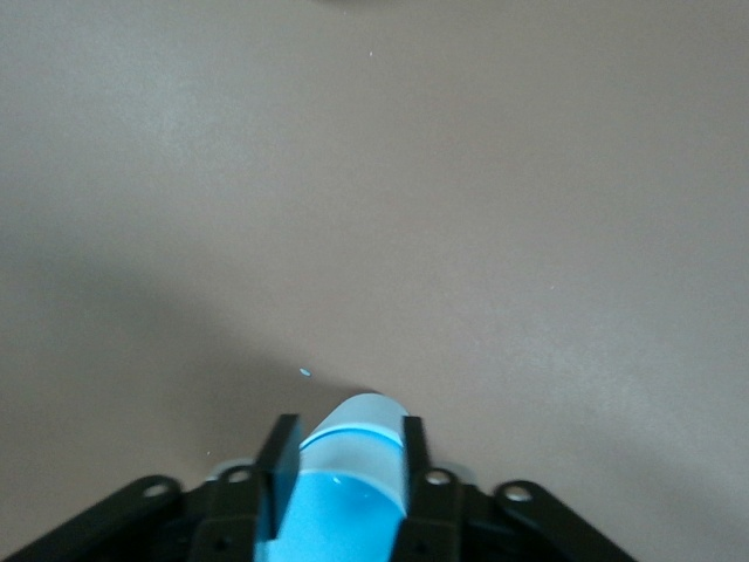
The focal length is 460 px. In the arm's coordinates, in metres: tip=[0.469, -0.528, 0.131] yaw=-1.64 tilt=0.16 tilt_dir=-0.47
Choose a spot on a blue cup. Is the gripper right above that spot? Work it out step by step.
Blue cup: pixel (351, 467)
Where the gripper would land: (349, 457)
Offset right in the image ≈ 0.001 m
Offset up in the image ≈ 0.002 m
Image right, in the arm's axes = (cos(yaw), sin(yaw)) = (cos(-1.64), sin(-1.64)) = (-0.069, -0.998)
Image up, in the arm's axes = (-sin(yaw), cos(yaw)) = (0.998, -0.069)
Move = offset right × image right + offset up × image up = 0.001 × (-0.069, -0.998) + 0.002 × (0.998, -0.069) = (0.002, -0.001) m
Target = tip + move = (0.469, -0.528) + (0.002, -0.001) = (0.471, -0.529) m
Length of the move = √(0.002² + (-0.001)²) = 0.002 m
Lined up (within 0.02 m)? 0.002 < 0.02, so yes
